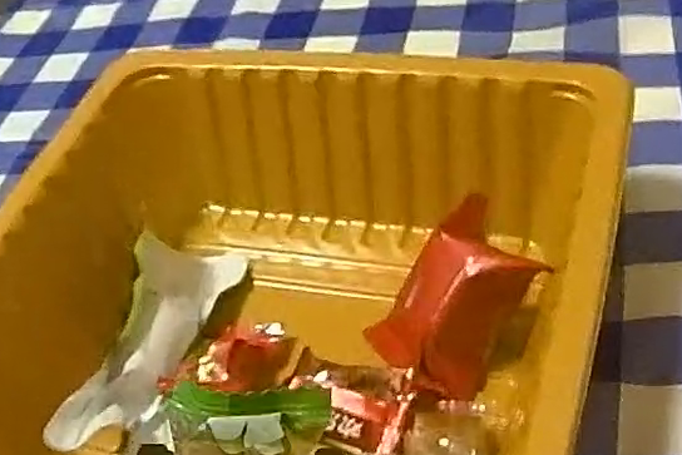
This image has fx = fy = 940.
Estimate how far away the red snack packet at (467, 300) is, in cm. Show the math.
True span ≈ 3.6 cm
Endpoints: (413, 264), (504, 325)
Span in the image = √((504 - 413)² + (325 - 264)²) = 110 px
Distance = focal length × true span / span in the image = 940 × 3.6 / 110 = 30.8 cm
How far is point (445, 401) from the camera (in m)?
0.302
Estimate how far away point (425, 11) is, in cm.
48.7
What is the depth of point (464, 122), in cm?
34.0
